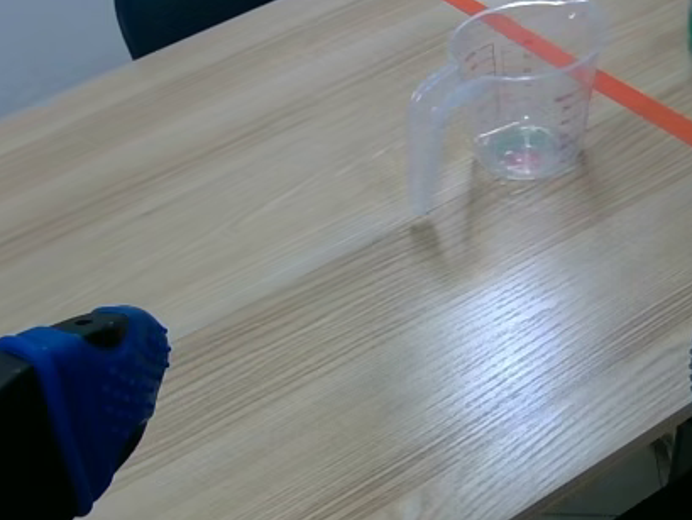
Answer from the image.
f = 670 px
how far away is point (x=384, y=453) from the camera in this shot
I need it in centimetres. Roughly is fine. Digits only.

33

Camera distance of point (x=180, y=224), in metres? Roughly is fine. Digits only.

0.49

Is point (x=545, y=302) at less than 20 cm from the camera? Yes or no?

no

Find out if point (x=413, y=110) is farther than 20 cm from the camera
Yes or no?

yes

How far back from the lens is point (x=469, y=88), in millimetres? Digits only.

394

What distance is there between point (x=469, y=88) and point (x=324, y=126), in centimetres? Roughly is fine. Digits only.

17

